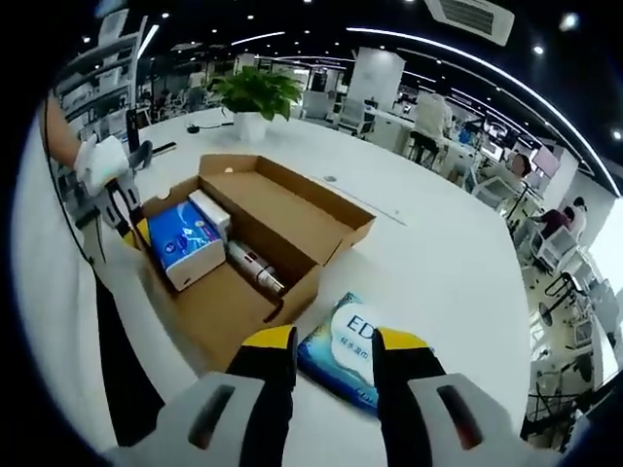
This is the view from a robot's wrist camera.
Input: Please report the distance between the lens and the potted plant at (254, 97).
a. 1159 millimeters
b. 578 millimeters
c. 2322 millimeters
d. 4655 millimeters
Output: b.
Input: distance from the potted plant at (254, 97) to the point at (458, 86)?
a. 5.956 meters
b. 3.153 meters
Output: a.
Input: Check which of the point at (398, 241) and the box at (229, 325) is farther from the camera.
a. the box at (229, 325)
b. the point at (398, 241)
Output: b.
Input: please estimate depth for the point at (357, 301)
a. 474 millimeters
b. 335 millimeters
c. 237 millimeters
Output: c.
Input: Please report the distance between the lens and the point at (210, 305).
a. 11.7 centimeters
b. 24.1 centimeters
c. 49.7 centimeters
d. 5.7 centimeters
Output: b.
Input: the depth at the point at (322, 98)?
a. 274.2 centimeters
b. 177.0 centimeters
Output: a.
